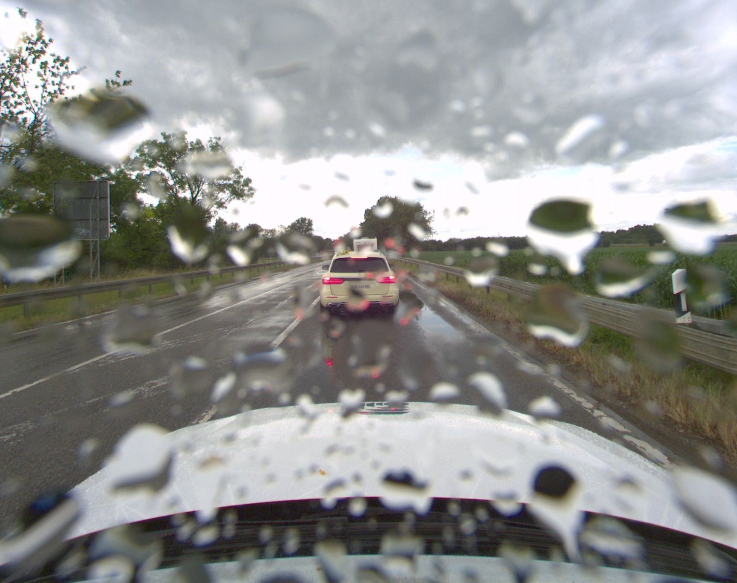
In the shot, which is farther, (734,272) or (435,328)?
(734,272)

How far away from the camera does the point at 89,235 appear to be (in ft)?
62.4

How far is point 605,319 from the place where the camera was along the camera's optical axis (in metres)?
5.70

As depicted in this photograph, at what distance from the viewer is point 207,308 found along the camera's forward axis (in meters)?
11.6

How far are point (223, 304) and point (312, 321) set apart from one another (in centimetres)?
449

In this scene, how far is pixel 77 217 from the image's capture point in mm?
18979

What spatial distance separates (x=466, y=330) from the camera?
303 inches

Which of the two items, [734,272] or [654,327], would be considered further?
[734,272]

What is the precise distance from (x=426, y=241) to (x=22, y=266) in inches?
1981

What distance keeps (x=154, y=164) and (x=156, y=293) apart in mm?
14536

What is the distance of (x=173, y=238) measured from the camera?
50899mm

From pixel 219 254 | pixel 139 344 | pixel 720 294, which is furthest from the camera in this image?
pixel 219 254

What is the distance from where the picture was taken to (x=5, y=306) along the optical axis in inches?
390

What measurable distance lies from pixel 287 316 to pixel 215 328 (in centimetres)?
178

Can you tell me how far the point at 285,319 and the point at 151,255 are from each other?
53.6m

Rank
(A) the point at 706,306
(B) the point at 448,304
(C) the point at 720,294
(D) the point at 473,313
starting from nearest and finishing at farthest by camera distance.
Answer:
(D) the point at 473,313 < (B) the point at 448,304 < (C) the point at 720,294 < (A) the point at 706,306

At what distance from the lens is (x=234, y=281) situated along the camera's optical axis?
2321 cm

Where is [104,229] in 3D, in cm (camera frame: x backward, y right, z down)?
(-1900, -1232, -287)

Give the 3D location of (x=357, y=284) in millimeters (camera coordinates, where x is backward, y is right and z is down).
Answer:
(-8846, -249, -169)

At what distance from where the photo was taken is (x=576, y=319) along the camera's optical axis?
7.07 meters

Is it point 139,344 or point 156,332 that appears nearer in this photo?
point 139,344

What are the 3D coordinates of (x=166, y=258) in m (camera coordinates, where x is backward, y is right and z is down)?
(-48.32, -23.72, -3.85)

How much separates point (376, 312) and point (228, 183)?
27.3 metres
